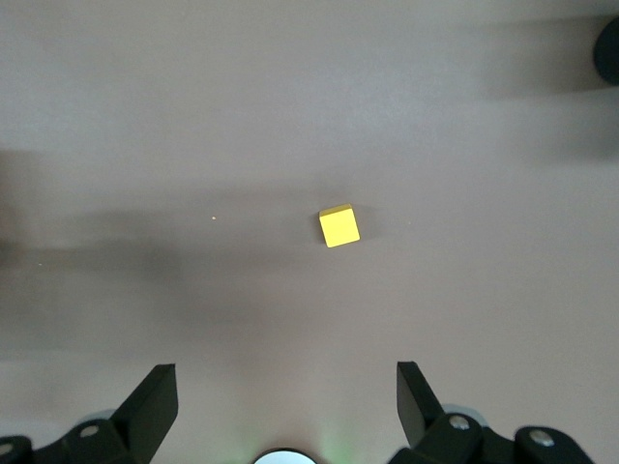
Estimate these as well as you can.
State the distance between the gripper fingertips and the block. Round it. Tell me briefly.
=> approx 39 centimeters
